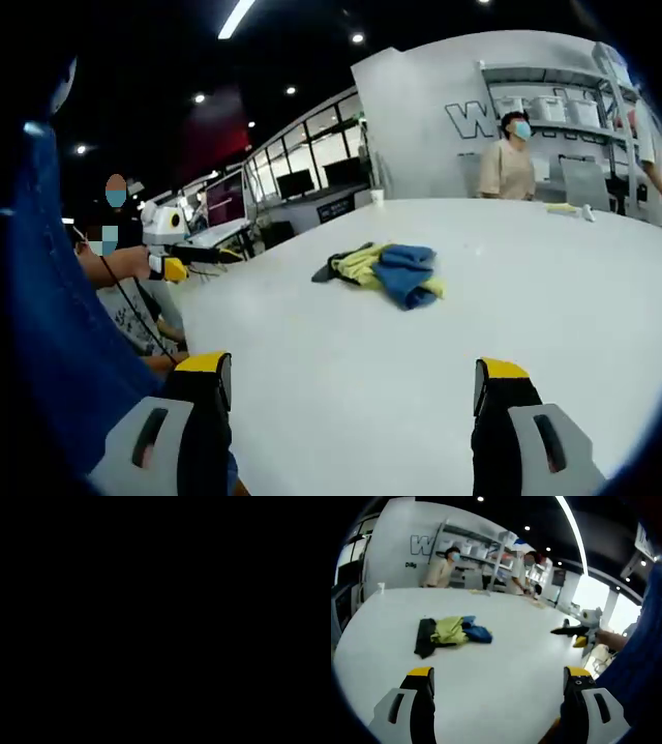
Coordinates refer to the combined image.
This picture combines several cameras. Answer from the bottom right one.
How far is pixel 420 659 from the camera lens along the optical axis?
0.768 ft

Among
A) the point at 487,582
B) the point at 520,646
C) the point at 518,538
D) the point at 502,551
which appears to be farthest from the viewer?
the point at 518,538

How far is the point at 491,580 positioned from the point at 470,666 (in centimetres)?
252.4

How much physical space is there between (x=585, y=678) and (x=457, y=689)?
24.6 centimetres

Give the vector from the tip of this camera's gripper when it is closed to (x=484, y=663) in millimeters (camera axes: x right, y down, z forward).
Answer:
(-40, 76, 186)

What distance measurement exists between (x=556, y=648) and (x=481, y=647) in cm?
38.2

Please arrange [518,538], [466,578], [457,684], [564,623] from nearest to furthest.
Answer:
[457,684] → [564,623] → [466,578] → [518,538]

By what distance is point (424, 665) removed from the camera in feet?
0.734

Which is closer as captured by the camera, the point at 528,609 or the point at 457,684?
the point at 457,684

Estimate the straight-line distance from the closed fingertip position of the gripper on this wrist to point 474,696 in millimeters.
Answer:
154

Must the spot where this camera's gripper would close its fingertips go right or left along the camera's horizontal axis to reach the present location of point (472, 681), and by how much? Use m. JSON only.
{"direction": "left", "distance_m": 0.066}

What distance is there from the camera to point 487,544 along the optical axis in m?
2.561

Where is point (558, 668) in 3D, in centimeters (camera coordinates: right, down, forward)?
(23.4, 18.7, 36.4)

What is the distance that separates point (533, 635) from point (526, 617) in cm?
27.4

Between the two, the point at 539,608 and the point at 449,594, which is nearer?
the point at 449,594

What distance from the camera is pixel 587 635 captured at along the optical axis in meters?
0.253

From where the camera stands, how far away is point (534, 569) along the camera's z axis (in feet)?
12.078

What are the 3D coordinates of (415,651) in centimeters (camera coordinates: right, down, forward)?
(-24.5, 8.8, 24.6)

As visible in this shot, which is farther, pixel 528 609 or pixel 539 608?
pixel 539 608

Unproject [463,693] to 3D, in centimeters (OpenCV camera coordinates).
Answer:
(-8.2, 16.4, 20.0)

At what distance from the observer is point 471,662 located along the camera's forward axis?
0.976 ft

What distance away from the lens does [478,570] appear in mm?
2818

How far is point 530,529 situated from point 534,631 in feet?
12.276

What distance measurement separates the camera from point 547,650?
1.547 feet

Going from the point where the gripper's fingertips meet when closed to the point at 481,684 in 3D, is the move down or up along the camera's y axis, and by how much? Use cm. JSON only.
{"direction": "down", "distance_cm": 10.8}

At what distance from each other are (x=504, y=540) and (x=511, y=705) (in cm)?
297.1

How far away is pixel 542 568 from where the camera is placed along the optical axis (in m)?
3.711
